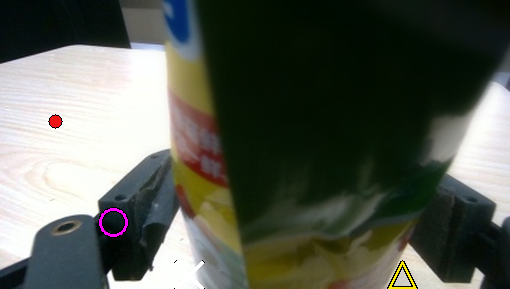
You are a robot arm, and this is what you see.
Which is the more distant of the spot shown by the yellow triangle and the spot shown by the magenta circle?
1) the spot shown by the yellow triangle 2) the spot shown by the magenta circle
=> 1)
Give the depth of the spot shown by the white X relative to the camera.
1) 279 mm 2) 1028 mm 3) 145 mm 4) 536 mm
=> 3)
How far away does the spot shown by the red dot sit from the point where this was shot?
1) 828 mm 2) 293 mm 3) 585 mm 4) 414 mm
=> 2)
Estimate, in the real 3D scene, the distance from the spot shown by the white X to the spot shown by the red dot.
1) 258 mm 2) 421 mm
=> 1)
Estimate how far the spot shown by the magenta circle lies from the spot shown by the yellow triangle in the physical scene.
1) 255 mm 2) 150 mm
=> 2)
